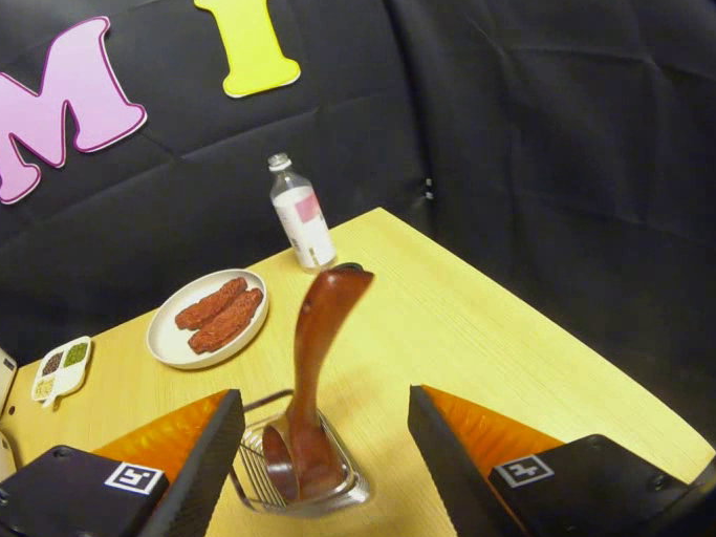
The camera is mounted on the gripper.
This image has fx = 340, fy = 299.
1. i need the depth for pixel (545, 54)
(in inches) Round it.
17in
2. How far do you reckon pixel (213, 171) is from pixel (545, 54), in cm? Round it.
70cm
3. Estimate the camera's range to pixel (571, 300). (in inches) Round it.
26in
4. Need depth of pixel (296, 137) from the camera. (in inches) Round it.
25in
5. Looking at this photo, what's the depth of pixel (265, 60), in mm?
528mm
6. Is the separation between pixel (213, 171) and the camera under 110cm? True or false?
true
